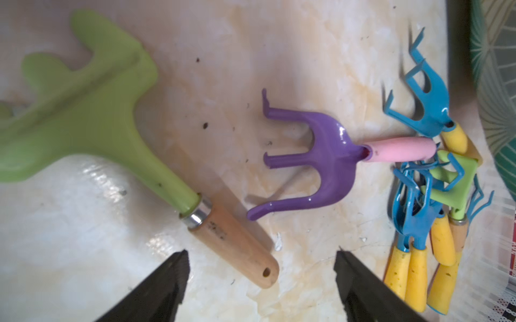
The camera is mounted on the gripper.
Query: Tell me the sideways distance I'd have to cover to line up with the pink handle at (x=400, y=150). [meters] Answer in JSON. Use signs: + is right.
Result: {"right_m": 0.14}
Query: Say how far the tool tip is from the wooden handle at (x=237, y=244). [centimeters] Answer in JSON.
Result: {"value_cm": 3}
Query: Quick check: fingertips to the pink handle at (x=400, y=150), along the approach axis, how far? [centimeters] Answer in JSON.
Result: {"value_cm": 10}
